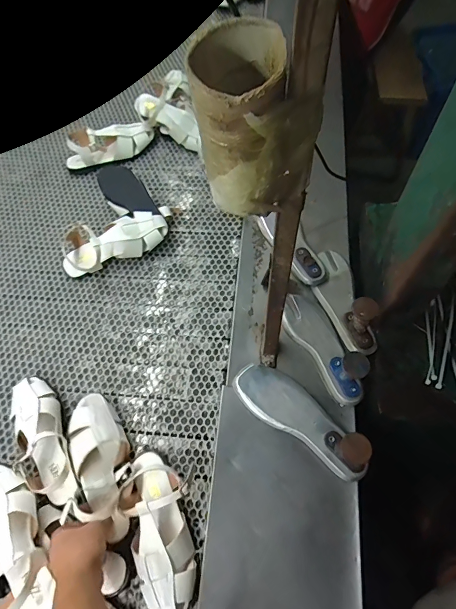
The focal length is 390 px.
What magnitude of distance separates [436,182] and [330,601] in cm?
62.7

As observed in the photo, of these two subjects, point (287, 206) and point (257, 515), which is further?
point (257, 515)

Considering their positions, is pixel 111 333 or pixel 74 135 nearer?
pixel 111 333

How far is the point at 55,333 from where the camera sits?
847 millimetres

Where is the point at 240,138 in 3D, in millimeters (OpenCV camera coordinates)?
(10, -130, 306)

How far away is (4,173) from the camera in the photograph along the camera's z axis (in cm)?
110.5

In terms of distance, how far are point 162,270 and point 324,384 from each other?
17.19 inches

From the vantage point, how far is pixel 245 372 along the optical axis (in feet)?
2.401

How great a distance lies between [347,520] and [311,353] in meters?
0.287

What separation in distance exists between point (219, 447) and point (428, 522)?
3.210 feet

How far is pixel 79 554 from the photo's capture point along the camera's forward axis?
525mm

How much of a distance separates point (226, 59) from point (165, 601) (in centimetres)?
69.1

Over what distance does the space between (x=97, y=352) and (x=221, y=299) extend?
0.932ft

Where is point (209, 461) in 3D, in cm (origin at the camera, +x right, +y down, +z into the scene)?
(-3.4, 28.0, 69.6)

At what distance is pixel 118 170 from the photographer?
0.931 metres

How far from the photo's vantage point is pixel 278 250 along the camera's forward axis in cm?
47.0

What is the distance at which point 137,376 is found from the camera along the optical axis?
2.590ft

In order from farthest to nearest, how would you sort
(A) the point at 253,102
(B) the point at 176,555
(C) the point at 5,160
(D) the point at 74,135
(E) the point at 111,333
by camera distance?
(C) the point at 5,160
(D) the point at 74,135
(E) the point at 111,333
(B) the point at 176,555
(A) the point at 253,102

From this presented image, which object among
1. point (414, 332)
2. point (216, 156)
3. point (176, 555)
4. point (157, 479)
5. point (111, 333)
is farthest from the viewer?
point (111, 333)

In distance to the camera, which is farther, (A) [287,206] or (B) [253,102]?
(A) [287,206]

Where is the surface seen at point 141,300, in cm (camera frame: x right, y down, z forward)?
(-19.3, -1.0, 86.9)

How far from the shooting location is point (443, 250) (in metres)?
0.530

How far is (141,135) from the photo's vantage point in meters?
1.070
